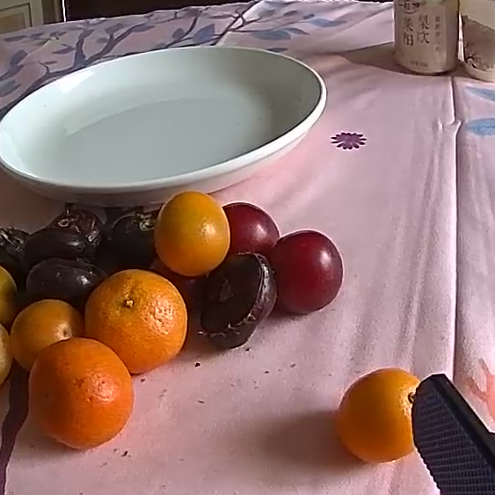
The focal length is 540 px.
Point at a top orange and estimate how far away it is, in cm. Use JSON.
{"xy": [192, 223], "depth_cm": 24.4}
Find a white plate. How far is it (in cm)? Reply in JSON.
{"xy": [142, 128], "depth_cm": 43.3}
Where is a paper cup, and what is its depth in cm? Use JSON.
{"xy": [494, 10], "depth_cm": 39.1}
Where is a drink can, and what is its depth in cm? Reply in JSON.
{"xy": [425, 2], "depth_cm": 42.9}
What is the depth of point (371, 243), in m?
0.295
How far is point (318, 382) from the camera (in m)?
0.226
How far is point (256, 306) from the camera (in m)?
0.234
